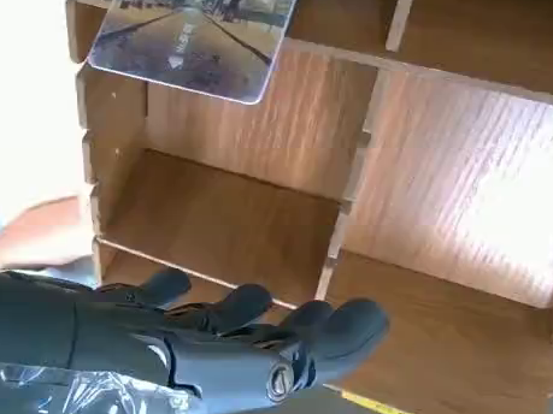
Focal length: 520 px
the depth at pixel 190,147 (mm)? about 244 mm
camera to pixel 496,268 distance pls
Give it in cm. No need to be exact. about 25 cm
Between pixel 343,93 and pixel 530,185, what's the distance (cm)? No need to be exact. about 8 cm
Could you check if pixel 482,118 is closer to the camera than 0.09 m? no
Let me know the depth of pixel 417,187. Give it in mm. about 226 mm
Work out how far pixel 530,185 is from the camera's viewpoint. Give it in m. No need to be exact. about 0.21 m
